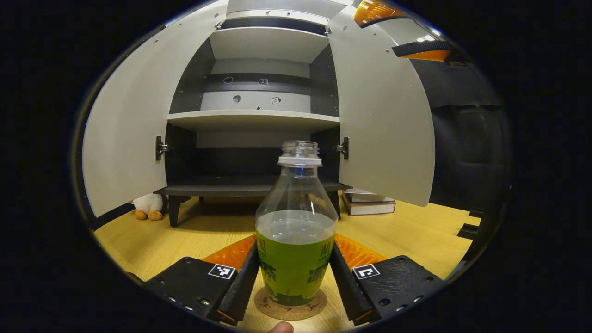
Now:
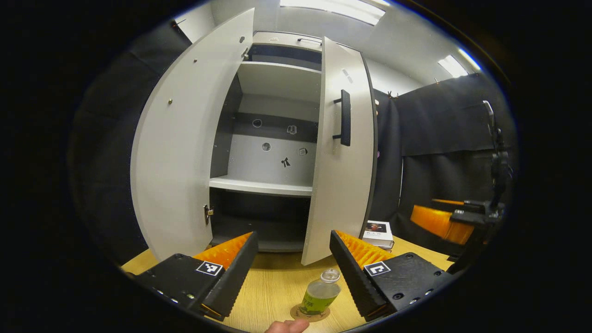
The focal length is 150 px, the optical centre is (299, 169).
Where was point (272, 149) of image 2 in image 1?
[243, 100]
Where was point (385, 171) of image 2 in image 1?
hidden
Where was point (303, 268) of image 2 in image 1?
hidden
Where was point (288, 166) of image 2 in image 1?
hidden
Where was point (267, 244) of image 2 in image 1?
[231, 189]
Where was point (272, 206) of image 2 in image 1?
[246, 160]
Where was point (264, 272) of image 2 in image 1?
[234, 233]
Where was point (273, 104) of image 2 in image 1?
[244, 63]
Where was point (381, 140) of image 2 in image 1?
hidden
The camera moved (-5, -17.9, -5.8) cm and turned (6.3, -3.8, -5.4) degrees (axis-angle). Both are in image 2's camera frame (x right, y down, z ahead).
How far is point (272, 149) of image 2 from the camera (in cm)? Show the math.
Same point in image 1: (243, 100)
Lens distortion: too large to triangulate
Estimated depth ~ 63.0 cm
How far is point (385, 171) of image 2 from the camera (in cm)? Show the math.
Same point in image 1: hidden, so can't triangulate
Estimated depth ~ 104.7 cm
